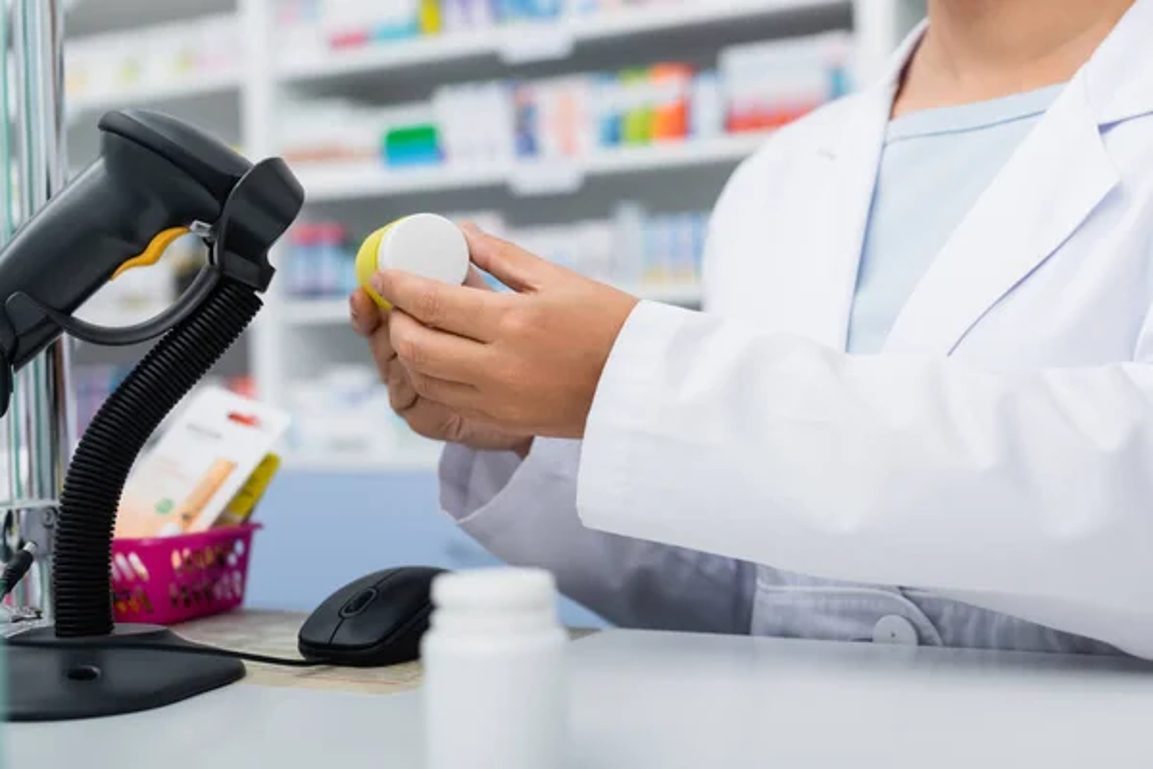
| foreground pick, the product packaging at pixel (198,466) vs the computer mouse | the computer mouse |
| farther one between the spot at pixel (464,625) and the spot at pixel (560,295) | the spot at pixel (560,295) |
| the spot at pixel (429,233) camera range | 1.054 metres |
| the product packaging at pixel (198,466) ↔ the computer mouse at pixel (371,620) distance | 0.246 metres |
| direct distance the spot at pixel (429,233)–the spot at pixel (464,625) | 0.342 metres |
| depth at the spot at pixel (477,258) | 1.057 metres |
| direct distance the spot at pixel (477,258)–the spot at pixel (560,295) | 0.081 metres |
